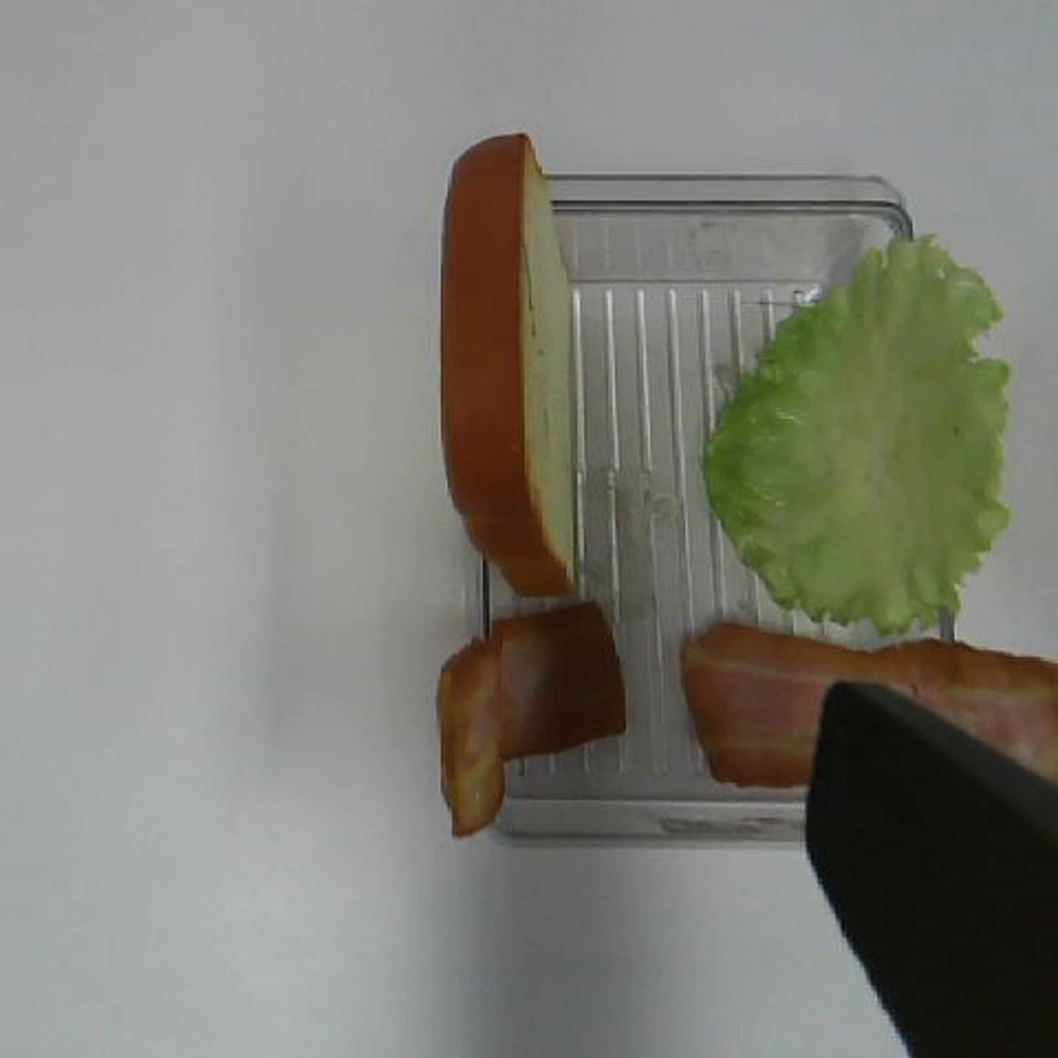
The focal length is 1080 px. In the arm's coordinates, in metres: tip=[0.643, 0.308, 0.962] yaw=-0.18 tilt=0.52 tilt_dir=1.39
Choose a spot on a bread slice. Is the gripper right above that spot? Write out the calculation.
Bread slice: pixel (508, 320)
Where the gripper would land: (365, 693)
Gap right in the image ~ 0.028 m
Gap up in the image ~ 0.084 m
Image right, in the arm's axes = (cos(yaw), sin(yaw)) = (cos(-0.18), sin(-0.18)) = (0.984, -0.179)
Image up, in the arm's axes = (-sin(yaw), cos(yaw)) = (0.179, 0.984)
Move = gap right * image right + gap up * image up = 0.028 * (0.984, -0.179) + 0.084 * (0.179, 0.984) = (0.043, 0.078) m
Goal = tip + move = (0.643, 0.308) + (0.043, 0.078) = (0.686, 0.386) m
Length of the move = sqrt(0.043**2 + 0.078**2) = 0.089 m
Lined up (within 0.02 m)? 0.089 >= 0.02, so no
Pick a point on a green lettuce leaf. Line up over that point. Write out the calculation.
Green lettuce leaf: pixel (856, 446)
Where the gripper would land: (365, 693)
Gap right in the image ~ 0.150 m
Gap up in the image ~ 0.078 m
Image right, in the arm's axes = (cos(yaw), sin(yaw)) = (cos(-0.18), sin(-0.18)) = (0.984, -0.179)
Image up, in the arm's axes = (-sin(yaw), cos(yaw)) = (0.179, 0.984)
Move = gap right * image right + gap up * image up = 0.150 * (0.984, -0.179) + 0.078 * (0.179, 0.984) = (0.162, 0.050) m
Goal = tip + move = (0.643, 0.308) + (0.162, 0.050) = (0.805, 0.358) m
Length of the move = sqrt(0.162**2 + 0.050**2) = 0.170 m
Lined up before the move (within 0.02 m)? 0.170 >= 0.02, so no
